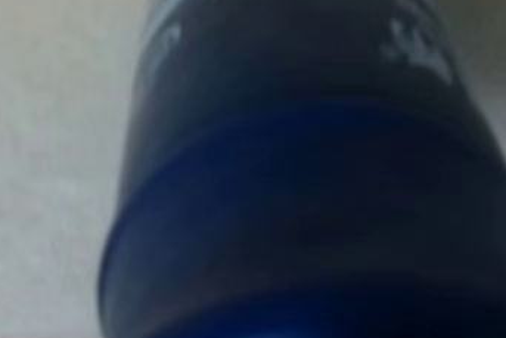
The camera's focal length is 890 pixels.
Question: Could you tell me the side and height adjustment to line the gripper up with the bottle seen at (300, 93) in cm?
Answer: Right: 0.3cm; up: 4.1cm

